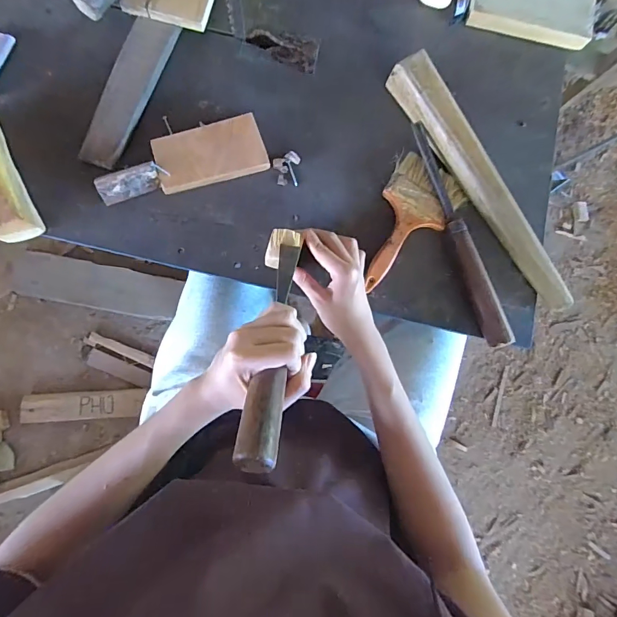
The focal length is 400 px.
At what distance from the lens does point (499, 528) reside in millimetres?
1244

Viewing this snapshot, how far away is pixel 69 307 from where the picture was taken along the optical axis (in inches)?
44.21

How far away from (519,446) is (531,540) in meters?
0.27

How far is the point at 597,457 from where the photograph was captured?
1316 millimetres

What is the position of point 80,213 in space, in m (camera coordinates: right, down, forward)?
(-0.273, -0.115, 0.463)

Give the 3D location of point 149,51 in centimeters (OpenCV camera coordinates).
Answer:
(-20.1, -32.5, 47.8)

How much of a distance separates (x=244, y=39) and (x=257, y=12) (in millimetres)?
45

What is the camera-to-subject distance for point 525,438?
1.29 metres

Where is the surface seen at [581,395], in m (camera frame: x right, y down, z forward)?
(0.878, 0.274, 1.328)

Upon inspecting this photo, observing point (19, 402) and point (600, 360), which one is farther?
point (600, 360)

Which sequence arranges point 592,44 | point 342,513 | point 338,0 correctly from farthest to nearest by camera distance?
point 592,44 → point 338,0 → point 342,513

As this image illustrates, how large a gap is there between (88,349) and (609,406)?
1.63 m

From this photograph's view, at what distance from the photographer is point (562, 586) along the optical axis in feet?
4.11

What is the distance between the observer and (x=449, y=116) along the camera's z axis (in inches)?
19.04

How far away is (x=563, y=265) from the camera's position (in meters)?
1.40

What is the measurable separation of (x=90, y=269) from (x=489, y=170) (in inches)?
41.69

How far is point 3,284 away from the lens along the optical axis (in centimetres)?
114.4

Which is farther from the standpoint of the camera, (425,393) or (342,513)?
(425,393)

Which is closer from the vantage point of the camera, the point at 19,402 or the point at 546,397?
the point at 19,402

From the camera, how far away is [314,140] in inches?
20.09

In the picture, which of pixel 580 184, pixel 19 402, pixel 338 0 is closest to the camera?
pixel 338 0

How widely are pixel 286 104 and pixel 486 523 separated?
1.28 metres

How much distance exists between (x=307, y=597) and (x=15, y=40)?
2.231ft
